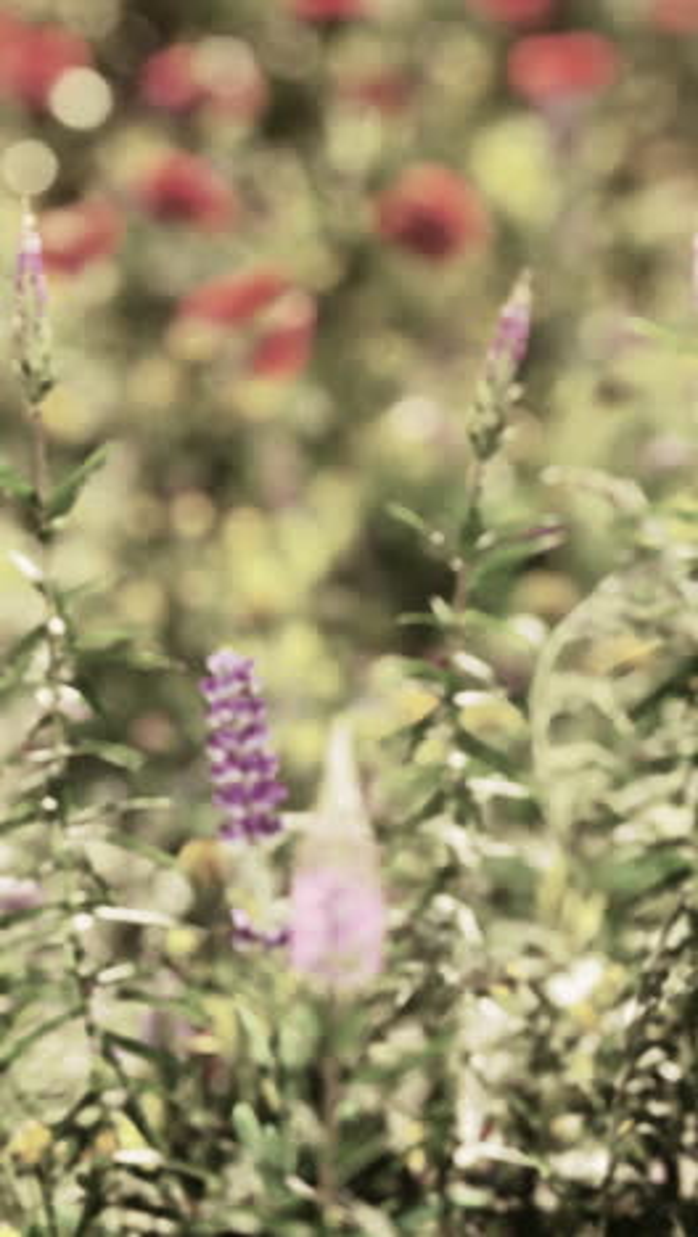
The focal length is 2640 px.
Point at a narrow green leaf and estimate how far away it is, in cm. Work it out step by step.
Position in the image: (141, 849)
Edges: (104, 833), (175, 865)
Size in the image = sqrt((175 - 104)^2 + (865 - 833)^2) = 78 px
True size: about 2.6 cm
Distance = focal length * true size / size in the image = 2640 * 2.6 / 78 = 88.0 cm
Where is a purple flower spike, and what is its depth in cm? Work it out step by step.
Position in the image: (33, 313)
Edges: (27, 207), (35, 403)
Size in the image = sqrt((35 - 27)^2 + (403 - 207)^2) = 196 px
True size: about 6.1 cm
Distance = focal length * true size / size in the image = 2640 * 6.1 / 196 = 82.2 cm
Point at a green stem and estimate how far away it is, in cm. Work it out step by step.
Position in the image: (329, 1114)
Edges: (329, 1219), (331, 995)
Size in the image = sqrt((331 - 329)^2 + (1219 - 995)^2) = 224 px
True size: about 6.9 cm
Distance = focal length * true size / size in the image = 2640 * 6.9 / 224 = 81.3 cm
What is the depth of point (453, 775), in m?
0.924
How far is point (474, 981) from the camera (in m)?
0.934
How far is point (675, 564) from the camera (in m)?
0.955
